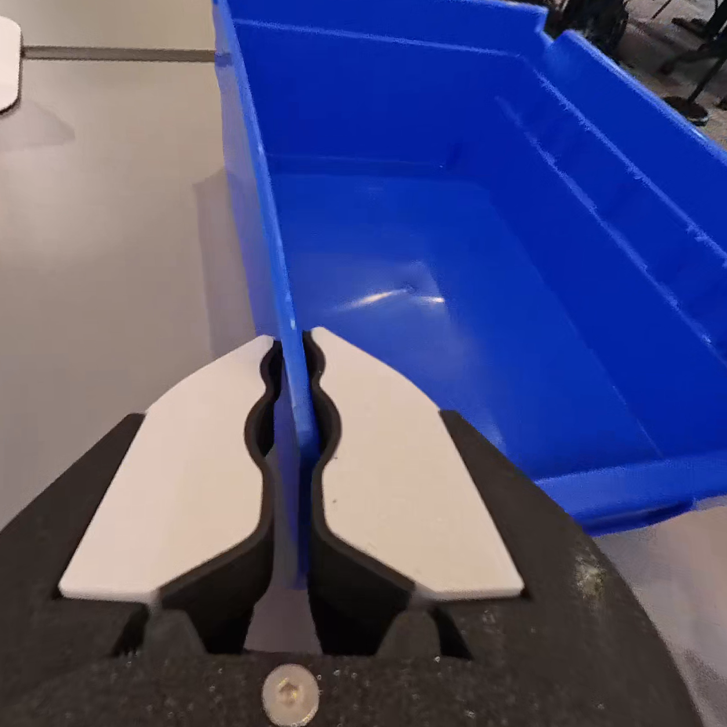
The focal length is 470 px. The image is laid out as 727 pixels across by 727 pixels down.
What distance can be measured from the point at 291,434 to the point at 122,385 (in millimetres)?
124

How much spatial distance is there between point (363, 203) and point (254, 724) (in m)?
0.31

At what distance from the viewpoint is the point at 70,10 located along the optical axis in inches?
16.05

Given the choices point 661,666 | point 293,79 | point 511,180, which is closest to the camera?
point 661,666

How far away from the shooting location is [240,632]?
155 mm

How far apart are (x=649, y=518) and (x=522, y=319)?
0.13 m

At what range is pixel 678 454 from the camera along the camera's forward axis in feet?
0.79

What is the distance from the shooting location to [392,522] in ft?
0.24

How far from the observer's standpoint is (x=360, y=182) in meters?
0.33

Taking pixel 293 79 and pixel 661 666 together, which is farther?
pixel 293 79

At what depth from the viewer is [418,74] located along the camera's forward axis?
0.31 meters

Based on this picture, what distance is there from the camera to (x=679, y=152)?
24.2cm

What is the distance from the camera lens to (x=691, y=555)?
0.22m

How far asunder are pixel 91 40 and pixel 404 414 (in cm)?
47.9

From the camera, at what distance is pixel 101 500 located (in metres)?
0.07

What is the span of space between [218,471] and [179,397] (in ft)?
0.08

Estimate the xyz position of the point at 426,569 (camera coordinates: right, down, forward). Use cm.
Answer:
(0.8, 2.9, 6.7)

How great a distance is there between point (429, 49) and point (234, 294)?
0.20 m

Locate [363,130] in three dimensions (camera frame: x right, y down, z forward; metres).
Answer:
(-0.003, -0.161, 0.327)

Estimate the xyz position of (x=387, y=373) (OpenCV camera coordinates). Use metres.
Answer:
(0.004, 0.002, 0.108)

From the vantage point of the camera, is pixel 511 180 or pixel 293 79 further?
pixel 511 180

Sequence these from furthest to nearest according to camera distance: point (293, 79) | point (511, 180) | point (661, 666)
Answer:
point (511, 180) → point (293, 79) → point (661, 666)
